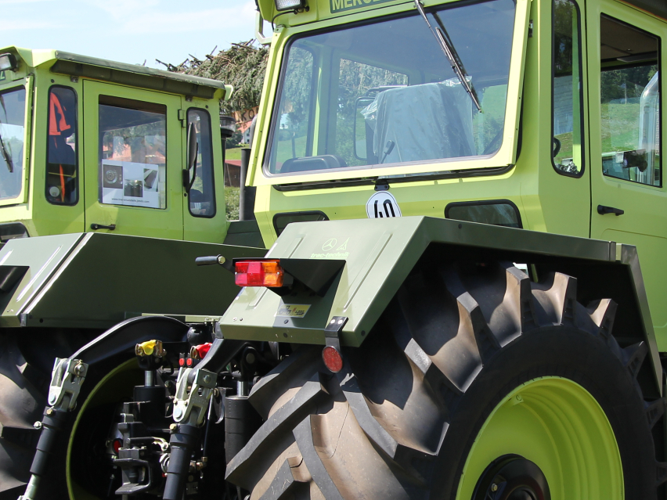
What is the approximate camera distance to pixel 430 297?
2808 millimetres

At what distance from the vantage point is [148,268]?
4031 mm

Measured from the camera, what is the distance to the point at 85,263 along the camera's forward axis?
3.85 m

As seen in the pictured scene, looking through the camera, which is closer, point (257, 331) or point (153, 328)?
point (257, 331)

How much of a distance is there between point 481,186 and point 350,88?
89 cm

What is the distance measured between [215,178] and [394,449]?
5.00m

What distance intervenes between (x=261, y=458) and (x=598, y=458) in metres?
1.23

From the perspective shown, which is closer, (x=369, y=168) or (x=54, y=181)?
(x=369, y=168)

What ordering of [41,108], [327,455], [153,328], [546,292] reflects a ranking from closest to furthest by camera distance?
1. [327,455]
2. [546,292]
3. [153,328]
4. [41,108]

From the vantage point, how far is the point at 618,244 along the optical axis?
10.9 ft

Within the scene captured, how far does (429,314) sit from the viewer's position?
2.75m

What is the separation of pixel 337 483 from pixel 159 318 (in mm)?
1494

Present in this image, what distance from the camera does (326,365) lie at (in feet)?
8.45

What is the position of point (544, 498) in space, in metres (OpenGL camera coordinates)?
(0.67, -0.79, -2.95)

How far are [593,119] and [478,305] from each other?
1324mm

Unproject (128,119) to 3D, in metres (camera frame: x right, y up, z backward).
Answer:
(-1.39, 0.88, -6.73)

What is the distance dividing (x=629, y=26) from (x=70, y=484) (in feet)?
9.49

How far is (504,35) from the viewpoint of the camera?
140 inches

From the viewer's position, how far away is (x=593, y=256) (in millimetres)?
3213

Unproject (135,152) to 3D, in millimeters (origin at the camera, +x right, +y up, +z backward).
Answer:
(-1348, 658, -6750)

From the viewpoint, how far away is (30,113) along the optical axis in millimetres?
6268

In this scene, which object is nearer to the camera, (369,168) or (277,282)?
(277,282)

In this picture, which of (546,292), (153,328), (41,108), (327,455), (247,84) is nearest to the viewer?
(327,455)
